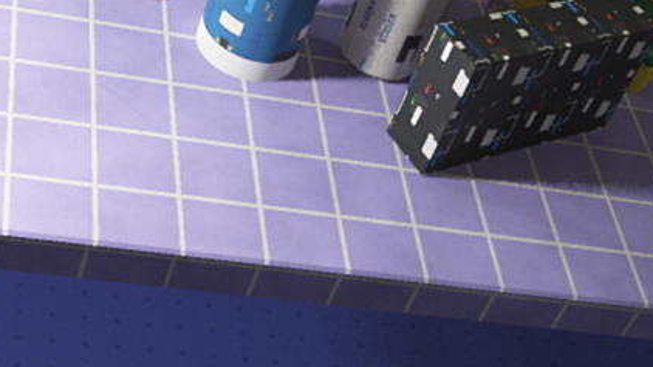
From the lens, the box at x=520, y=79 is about 843 millimetres away.
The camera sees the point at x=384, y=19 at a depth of 881 millimetres.
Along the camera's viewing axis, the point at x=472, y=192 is 866 millimetres out.
